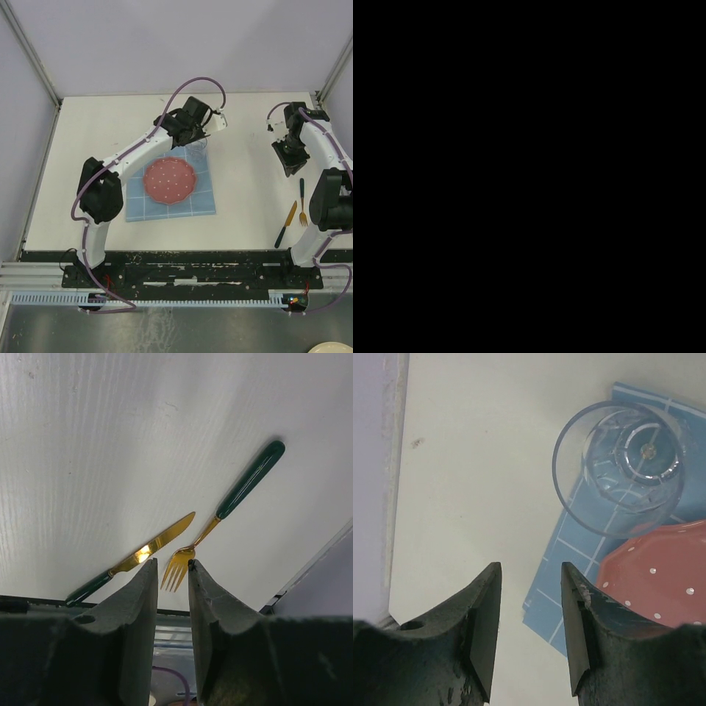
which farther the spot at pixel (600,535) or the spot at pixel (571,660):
the spot at pixel (600,535)
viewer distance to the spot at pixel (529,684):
17 in
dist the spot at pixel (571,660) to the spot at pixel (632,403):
8 in
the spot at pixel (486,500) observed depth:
15 in
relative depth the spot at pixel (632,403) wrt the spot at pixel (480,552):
-7 in
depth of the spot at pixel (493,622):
4 in
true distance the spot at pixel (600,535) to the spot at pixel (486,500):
6 in
